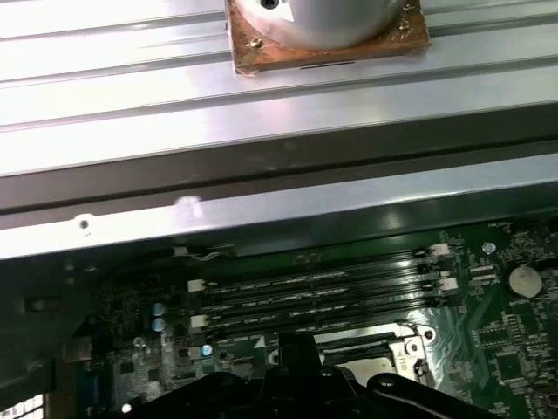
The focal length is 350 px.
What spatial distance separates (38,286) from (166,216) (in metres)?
0.10

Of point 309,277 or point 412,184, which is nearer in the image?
point 412,184

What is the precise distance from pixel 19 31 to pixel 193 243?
0.843 feet

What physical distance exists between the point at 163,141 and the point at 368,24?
0.583 ft

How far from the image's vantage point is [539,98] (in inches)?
10.70

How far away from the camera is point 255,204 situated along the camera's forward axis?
3.01 inches

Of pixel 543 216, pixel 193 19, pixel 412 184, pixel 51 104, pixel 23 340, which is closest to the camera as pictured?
pixel 412 184

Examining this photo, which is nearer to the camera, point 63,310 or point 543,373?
point 63,310

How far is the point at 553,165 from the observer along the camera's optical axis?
0.08 meters

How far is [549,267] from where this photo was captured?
0.22 meters

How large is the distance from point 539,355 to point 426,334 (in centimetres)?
6.9

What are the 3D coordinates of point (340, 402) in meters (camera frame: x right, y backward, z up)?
(0.018, -0.095, -0.053)

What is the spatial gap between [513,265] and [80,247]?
0.24 meters

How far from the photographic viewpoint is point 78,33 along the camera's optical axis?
282 mm

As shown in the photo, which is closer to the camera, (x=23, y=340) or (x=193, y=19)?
(x=23, y=340)

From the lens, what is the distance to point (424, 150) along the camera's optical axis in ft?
0.26

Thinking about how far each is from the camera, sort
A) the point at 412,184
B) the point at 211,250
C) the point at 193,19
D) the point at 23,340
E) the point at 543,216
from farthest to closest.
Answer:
the point at 193,19 → the point at 543,216 → the point at 211,250 → the point at 23,340 → the point at 412,184

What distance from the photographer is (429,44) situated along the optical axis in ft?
0.90

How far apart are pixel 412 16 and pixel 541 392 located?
28.0 cm

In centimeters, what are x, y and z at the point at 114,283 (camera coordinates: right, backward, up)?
(-10.3, -21.7, -4.4)

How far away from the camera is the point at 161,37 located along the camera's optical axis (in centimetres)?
28.2

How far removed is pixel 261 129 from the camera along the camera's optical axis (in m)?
0.26

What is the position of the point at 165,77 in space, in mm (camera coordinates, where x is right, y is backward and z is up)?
(-89, -273, 108)
